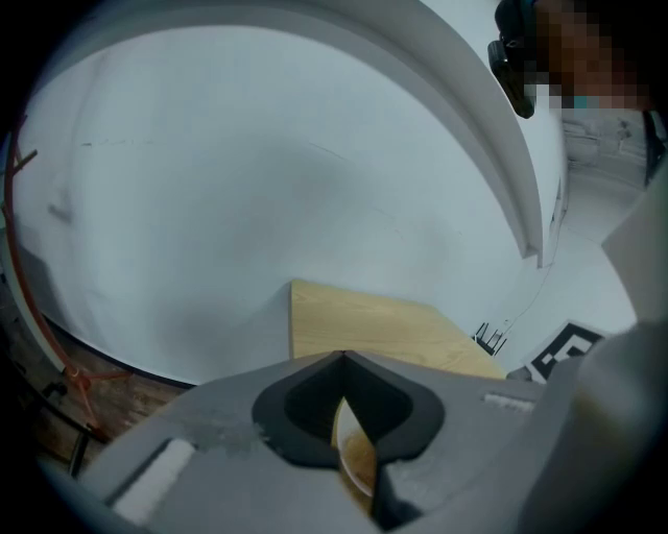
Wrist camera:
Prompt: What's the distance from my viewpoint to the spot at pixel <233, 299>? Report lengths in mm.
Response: 357

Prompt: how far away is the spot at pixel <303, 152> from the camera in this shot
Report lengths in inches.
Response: 10.7

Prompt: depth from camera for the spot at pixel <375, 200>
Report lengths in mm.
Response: 359

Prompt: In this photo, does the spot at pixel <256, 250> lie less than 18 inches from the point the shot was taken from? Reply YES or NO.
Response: YES

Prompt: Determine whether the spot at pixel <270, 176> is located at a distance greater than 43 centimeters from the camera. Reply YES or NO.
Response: NO

